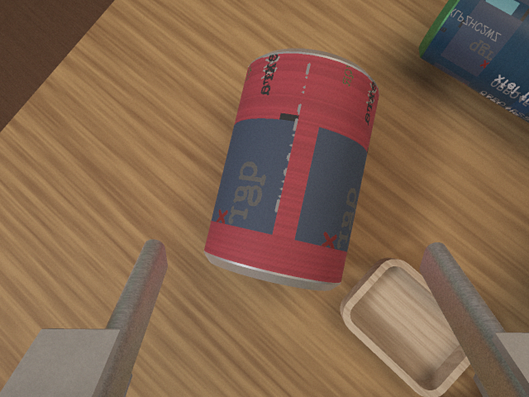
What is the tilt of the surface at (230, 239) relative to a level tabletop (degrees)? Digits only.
31
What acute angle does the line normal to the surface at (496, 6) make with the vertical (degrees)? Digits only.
9
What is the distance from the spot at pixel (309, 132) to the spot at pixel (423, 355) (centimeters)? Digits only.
14.9
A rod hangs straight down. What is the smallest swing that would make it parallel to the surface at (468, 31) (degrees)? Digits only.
49
